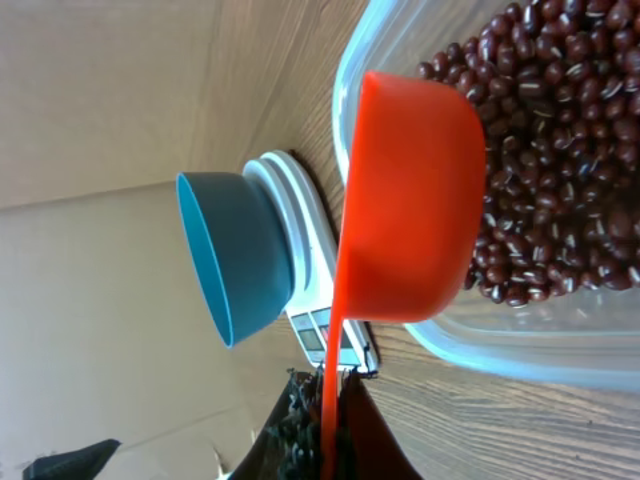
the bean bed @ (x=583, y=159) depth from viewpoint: 123 millimeters
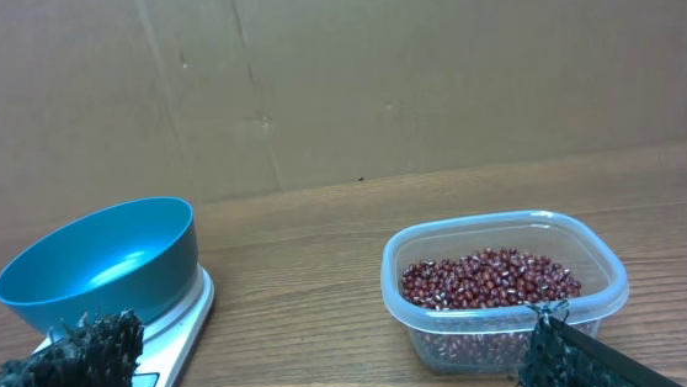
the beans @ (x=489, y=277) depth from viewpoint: 312 millimeters
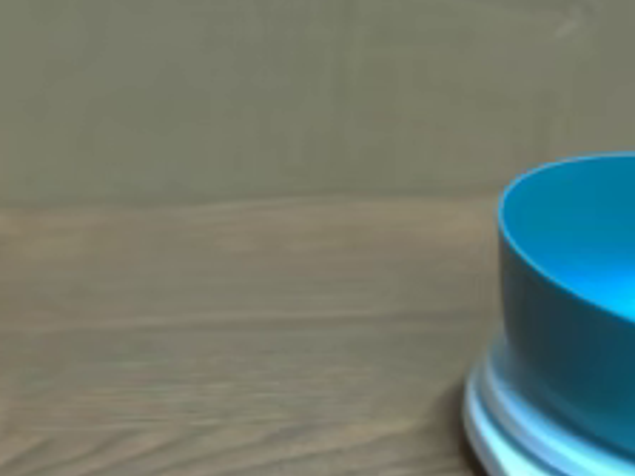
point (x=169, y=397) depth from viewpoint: 414 millimeters
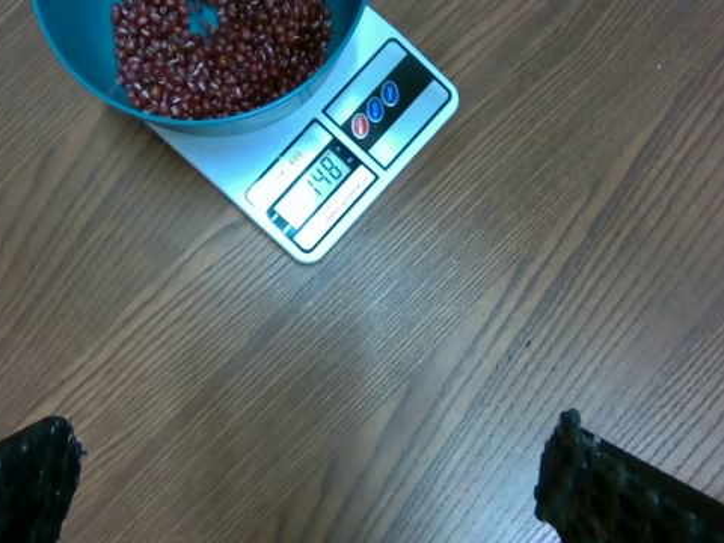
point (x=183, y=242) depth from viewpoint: 318 millimeters
